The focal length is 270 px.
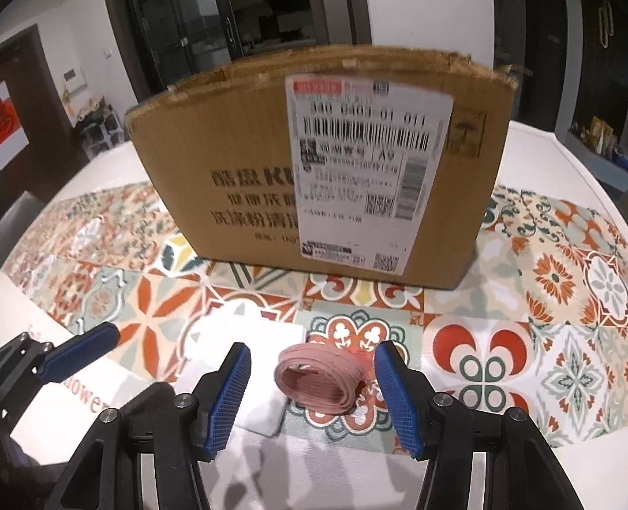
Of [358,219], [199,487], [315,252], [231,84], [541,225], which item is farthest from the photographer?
[541,225]

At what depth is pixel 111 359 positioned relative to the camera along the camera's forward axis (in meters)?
0.183

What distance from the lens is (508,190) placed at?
0.263 m

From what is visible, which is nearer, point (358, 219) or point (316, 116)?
point (316, 116)

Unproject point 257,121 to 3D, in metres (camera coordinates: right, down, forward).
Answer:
(-0.028, -0.068, 0.124)

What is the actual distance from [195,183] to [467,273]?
0.706 ft

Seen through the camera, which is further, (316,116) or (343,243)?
(343,243)

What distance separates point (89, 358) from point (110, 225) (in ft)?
1.050

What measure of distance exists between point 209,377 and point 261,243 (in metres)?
0.123

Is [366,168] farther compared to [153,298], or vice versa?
[153,298]

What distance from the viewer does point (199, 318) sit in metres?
0.203

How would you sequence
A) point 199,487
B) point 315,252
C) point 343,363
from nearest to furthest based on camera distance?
point 199,487
point 343,363
point 315,252

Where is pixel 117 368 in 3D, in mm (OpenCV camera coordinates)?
(-172, 96, 176)

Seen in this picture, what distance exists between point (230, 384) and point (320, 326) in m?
0.102

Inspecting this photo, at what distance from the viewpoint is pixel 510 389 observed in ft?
0.422

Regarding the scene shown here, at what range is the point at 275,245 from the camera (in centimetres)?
19.9

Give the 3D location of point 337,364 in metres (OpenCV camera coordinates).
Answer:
(0.012, 0.056, 0.133)

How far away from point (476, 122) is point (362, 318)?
0.469ft

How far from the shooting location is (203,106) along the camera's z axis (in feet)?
0.399

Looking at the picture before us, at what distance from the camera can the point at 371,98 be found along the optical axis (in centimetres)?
10.2

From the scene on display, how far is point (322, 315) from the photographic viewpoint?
0.191 m

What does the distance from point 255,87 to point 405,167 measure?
8.2 cm

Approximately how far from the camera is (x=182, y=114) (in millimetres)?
127
